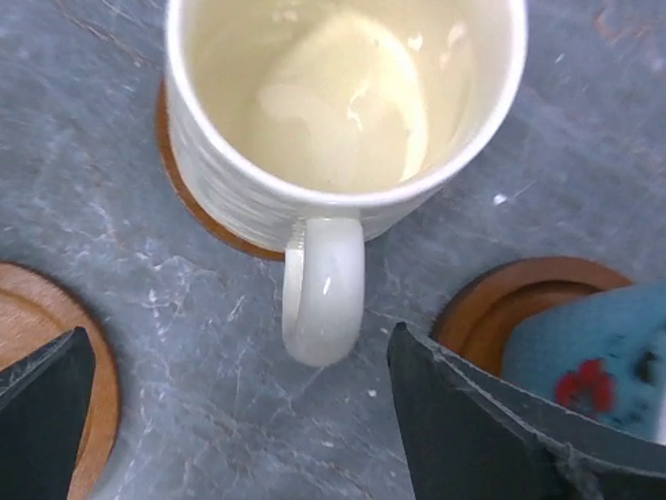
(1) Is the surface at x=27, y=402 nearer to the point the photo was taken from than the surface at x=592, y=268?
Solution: yes
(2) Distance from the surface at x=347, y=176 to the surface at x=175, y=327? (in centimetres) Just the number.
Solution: 8.9
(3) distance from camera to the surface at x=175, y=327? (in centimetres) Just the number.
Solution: 22.8
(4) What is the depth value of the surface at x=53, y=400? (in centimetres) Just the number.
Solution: 11.1
